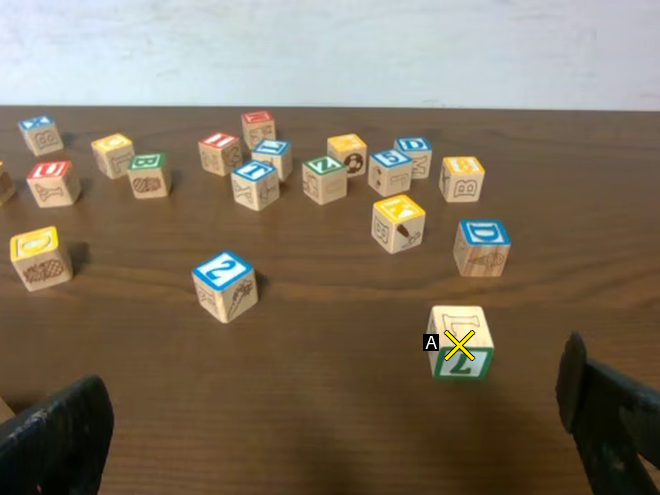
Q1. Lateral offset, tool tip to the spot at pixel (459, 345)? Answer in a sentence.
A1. That's 7.0 cm to the right.

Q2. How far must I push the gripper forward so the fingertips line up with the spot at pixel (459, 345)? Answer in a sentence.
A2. The spot at pixel (459, 345) is 12.5 cm ahead.

